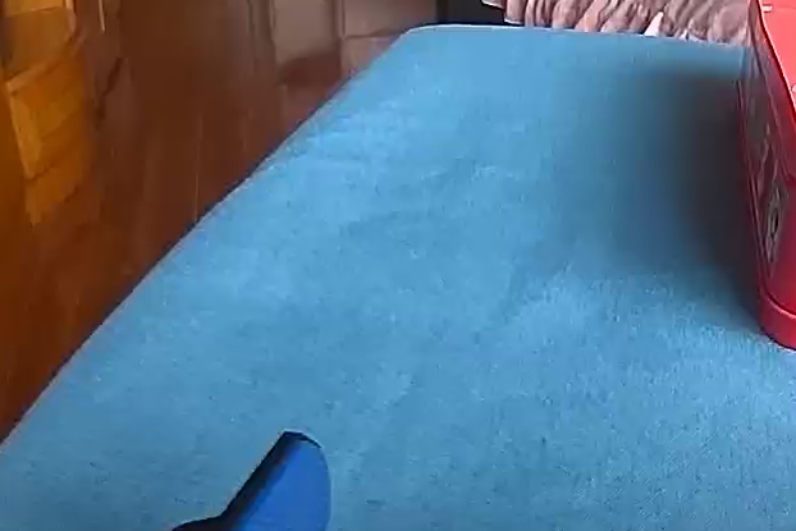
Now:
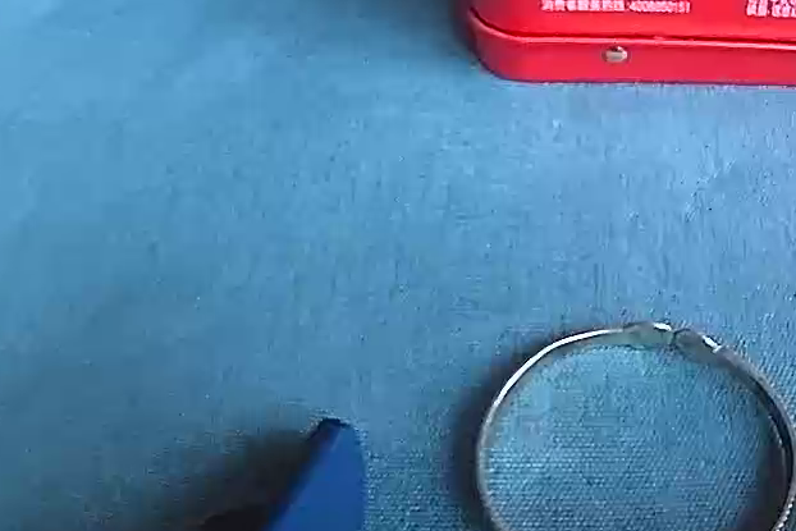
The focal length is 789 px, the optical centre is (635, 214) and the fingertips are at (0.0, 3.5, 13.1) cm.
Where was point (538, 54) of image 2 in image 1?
out of view
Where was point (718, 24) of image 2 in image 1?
out of view
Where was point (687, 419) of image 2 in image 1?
out of view
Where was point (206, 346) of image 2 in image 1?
[607, 513]
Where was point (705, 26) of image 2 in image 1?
out of view
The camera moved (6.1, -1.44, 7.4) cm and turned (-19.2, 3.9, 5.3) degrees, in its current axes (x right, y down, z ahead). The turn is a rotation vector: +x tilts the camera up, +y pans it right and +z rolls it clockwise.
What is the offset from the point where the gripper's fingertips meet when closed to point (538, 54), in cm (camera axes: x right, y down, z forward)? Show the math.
In image 1: out of view, so can't triangulate
Depth by eye ≈ 17.0 cm
Right of the camera = (x - centre x) · depth / focal length = (538 - 635) · 17.0 / 789 = -2.1 cm
Down from the camera = (y - centre y) · depth / focal length = (54 - 214) · 17.0 / 789 = -3.4 cm
Offset = (right, down, depth) - fingertips = (-2.1, -3.4, 17.0) - (0.0, 3.5, 13.1) = (-2.1, -6.9, 3.9) cm
Would closing now pinch that exact spot? no
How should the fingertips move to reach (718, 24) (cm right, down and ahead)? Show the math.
In image 1: out of view, so can't triangulate
Depth by eye ≈ 16.6 cm
Right of the camera = (x - centre x) · depth / focal length = (718 - 635) · 16.6 / 789 = 1.7 cm
Down from the camera = (y - centre y) · depth / focal length = (24 - 214) · 16.6 / 789 = -4.0 cm
Offset = (right, down, depth) - fingertips = (1.7, -4.0, 16.6) - (0.0, 3.5, 13.1) = (1.7, -7.5, 3.5) cm
Would closing now pinch that exact spot? no
